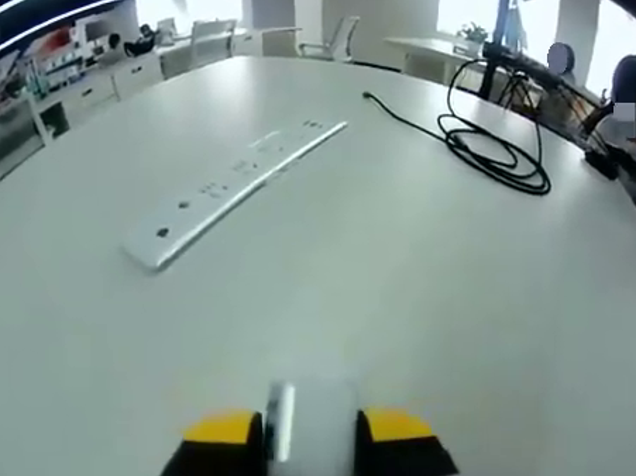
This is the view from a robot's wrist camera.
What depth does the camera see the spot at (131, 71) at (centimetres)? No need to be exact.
156
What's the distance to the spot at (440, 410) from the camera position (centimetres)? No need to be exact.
13
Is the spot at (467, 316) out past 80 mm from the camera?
yes
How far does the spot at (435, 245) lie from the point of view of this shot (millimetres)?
214
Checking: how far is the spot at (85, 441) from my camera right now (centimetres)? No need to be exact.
10
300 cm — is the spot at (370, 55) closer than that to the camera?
no
